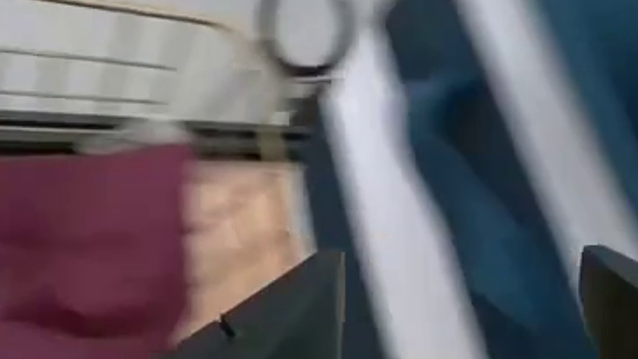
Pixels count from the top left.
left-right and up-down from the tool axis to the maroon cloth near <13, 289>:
19.8 centimetres to the left; 9.2 centimetres down.
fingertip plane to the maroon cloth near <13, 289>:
13.5 centimetres.
